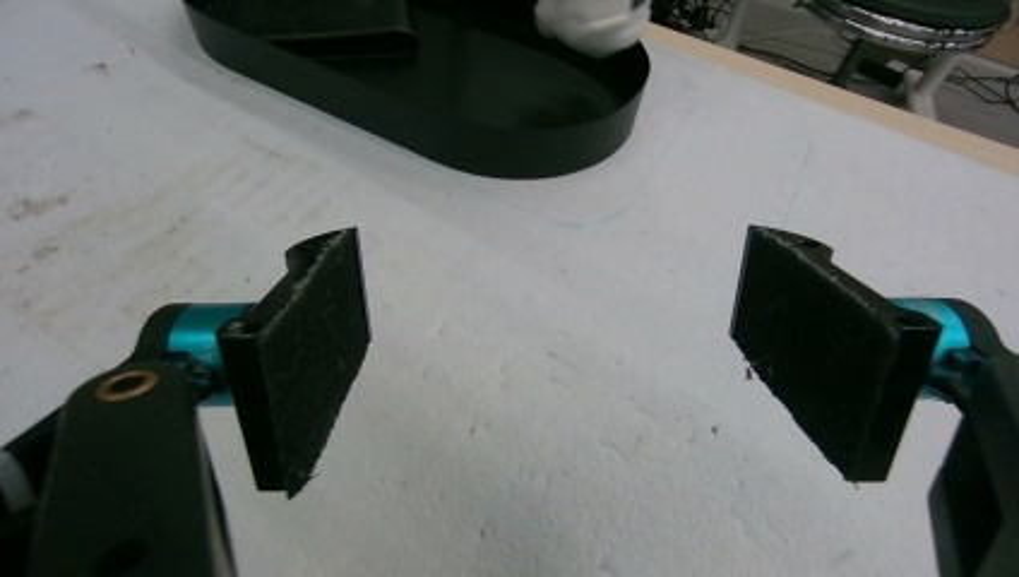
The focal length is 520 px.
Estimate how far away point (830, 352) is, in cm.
8.4
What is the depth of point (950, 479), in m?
0.07
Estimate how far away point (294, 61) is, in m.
0.27
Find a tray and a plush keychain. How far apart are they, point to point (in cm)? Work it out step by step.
Tray: pixel (508, 106), depth ≈ 30.2 cm
Plush keychain: pixel (597, 25), depth ≈ 28.1 cm
Difference in the image plane ≈ 6.1 cm
Depth difference = 30.2 − 28.1 = 2.1 cm
Distance = √(difference in the image plane² + depth difference²) = √(6.1² + 2.1²) = 6.5 cm
